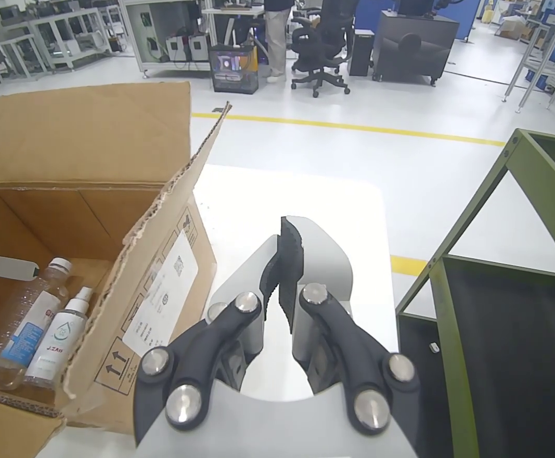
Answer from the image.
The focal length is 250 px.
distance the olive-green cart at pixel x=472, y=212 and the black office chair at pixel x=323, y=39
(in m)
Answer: 2.77m
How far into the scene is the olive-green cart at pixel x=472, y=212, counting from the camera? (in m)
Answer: The camera is 0.51m from the olive-green cart at pixel x=472, y=212.
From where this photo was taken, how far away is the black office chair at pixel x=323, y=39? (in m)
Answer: Looks like 2.54m.
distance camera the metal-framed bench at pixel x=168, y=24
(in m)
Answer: The camera is 2.98m from the metal-framed bench at pixel x=168, y=24.
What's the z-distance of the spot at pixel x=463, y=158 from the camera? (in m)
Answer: Around 1.84m.
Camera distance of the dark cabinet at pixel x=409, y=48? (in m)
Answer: I'd estimate 2.71m.
